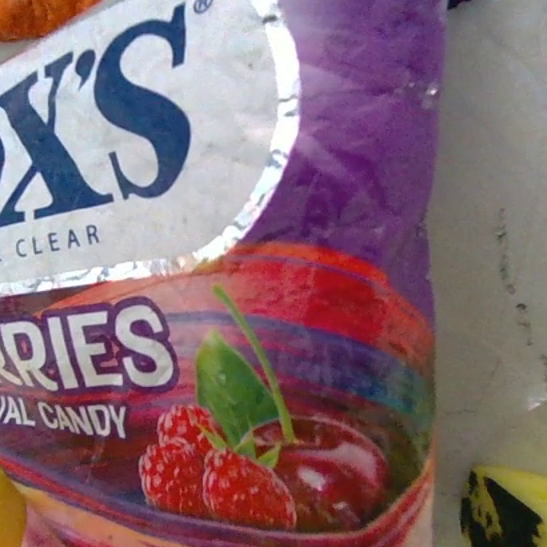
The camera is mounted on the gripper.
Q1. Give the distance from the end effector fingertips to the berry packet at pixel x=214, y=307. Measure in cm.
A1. approx. 5.0 cm

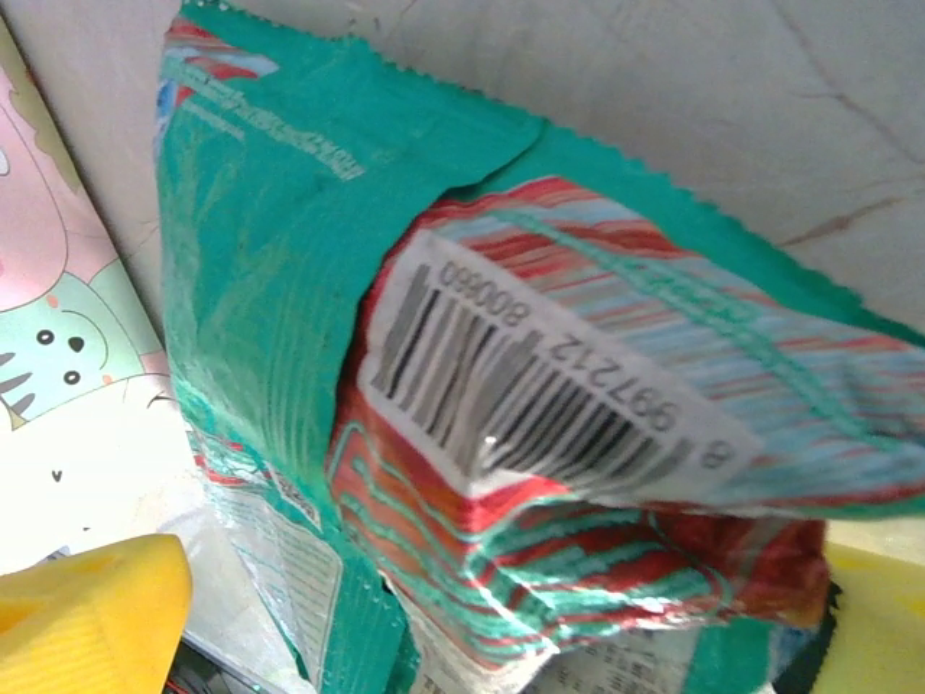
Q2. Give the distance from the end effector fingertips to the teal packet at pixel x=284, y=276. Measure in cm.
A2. approx. 5.5 cm

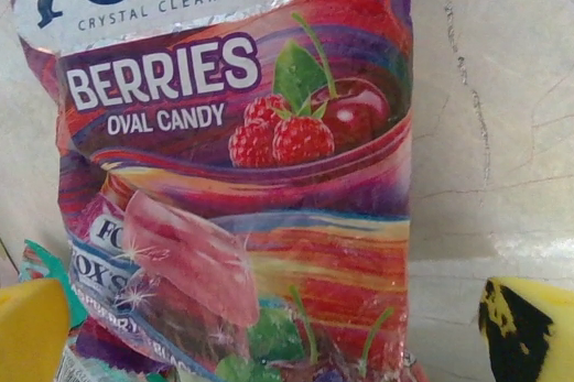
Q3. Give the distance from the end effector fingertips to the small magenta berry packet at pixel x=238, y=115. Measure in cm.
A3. approx. 4.1 cm

